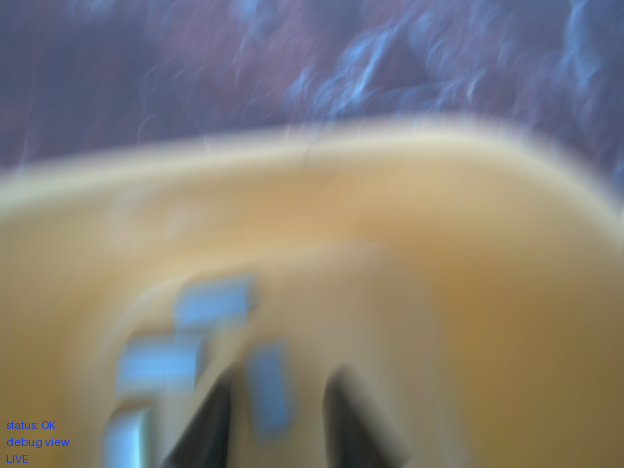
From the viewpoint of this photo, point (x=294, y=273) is 107 millimeters away.
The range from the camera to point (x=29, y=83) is 99 millimeters.
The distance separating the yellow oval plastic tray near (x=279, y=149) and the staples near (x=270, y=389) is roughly 84 millimeters.
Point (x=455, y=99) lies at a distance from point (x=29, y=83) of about 200 millimeters.
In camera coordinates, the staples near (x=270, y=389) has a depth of 96 millimeters.
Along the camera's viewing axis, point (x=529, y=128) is 154 millimeters out.
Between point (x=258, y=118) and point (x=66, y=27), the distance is 95 millimeters.
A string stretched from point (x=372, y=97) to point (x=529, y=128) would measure 86 millimeters.
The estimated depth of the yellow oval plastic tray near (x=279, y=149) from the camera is 48 millimeters.
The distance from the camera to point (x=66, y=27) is 107 millimeters.
